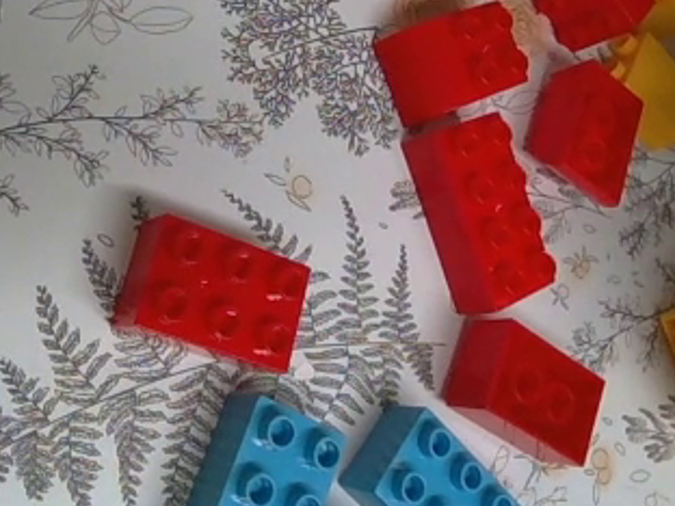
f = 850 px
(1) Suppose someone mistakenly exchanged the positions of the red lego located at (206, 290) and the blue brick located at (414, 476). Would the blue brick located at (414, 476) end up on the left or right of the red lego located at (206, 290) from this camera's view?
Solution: Left.
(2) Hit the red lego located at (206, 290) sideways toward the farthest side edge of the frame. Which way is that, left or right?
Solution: Right.
